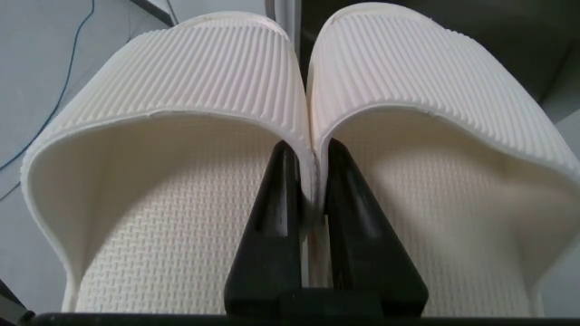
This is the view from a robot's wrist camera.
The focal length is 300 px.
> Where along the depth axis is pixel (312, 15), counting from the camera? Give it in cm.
47.9cm.
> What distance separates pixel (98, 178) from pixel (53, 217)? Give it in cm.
3.1cm.
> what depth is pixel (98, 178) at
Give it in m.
0.175m.
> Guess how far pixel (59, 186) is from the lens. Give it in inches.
6.3in.
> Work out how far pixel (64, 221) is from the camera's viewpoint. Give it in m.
0.158m.
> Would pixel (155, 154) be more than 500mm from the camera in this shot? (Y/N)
N.
